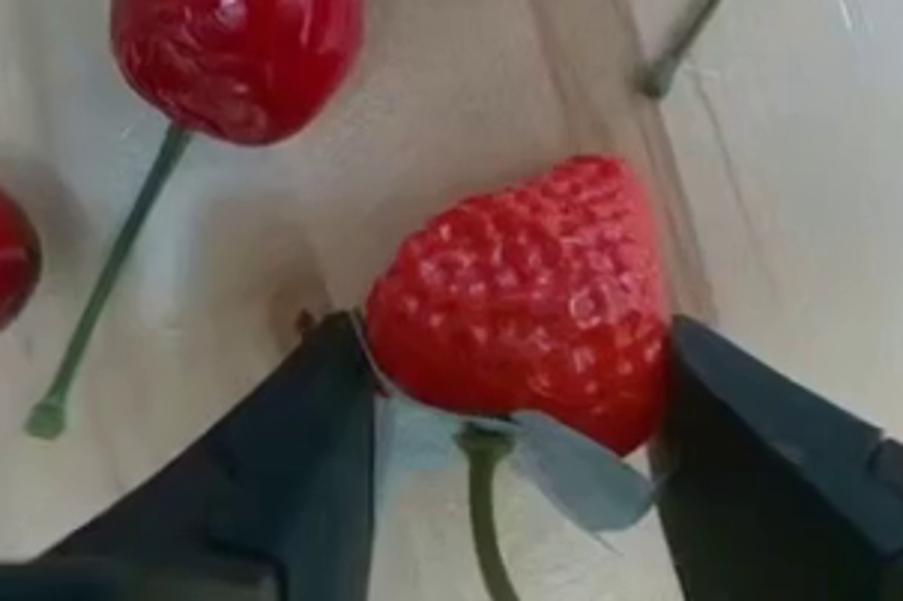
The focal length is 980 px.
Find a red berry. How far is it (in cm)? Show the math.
Location: (515, 303)
Edges: (397, 250), (667, 318)
Size in the image = sqrt((667 - 397)**2 + (318 - 250)**2) = 278 px
Physical size ~ 2.7 cm
Depth = focal length * physical size / size in the image = 980 * 2.7 / 278 = 9.5 cm
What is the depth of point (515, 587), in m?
0.122
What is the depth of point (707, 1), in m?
0.118
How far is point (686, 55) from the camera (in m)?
0.118
